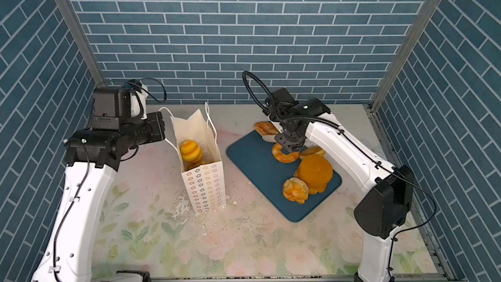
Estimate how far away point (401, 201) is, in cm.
52.2
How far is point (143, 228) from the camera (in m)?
0.89
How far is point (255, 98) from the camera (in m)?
0.79
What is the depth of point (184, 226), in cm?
89.3
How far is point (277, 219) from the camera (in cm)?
91.0
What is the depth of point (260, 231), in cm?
88.1
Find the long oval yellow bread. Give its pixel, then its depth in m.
(191, 154), 0.899 m
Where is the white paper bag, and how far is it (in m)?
(202, 166), 0.726 m
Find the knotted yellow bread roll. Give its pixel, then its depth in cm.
(295, 189), 89.3 cm
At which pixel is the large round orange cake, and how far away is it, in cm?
(316, 170), 92.3 cm
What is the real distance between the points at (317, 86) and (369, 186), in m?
0.77
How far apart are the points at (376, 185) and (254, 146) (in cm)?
62.8
